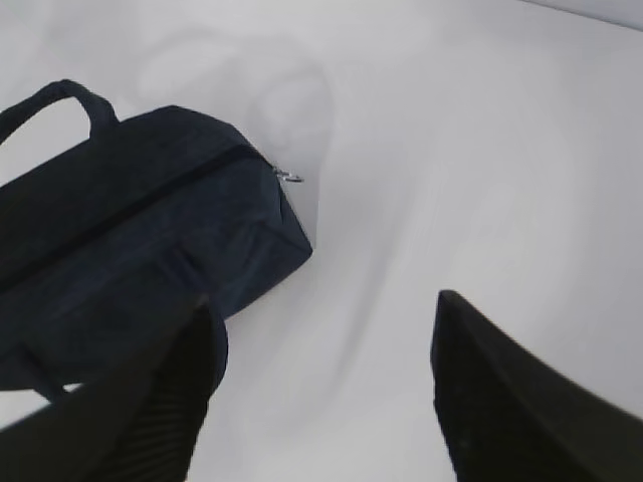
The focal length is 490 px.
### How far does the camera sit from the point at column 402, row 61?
0.486 m

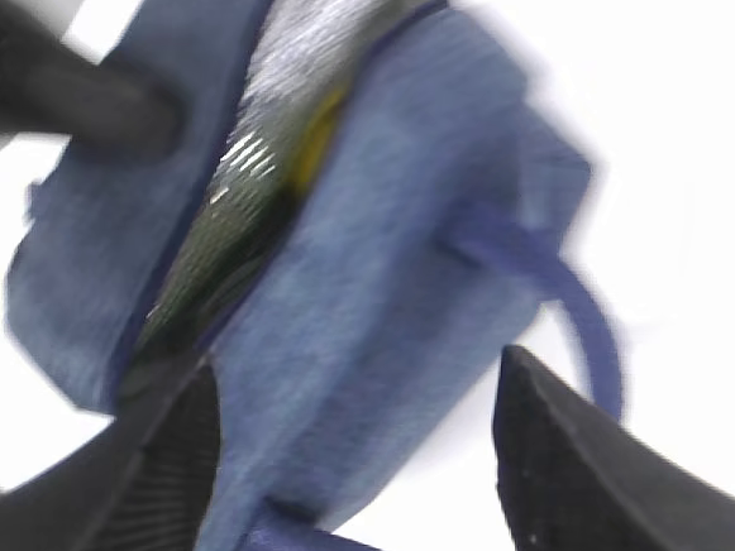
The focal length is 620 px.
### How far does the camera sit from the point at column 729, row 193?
0.283 m

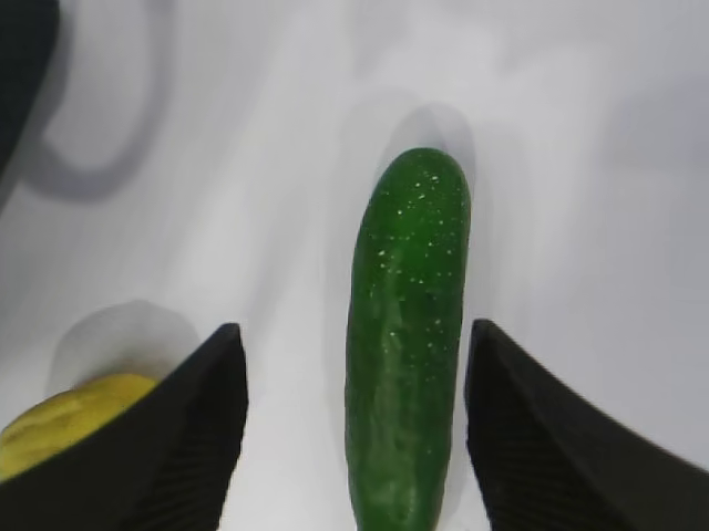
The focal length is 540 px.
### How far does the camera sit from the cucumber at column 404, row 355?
0.193 m

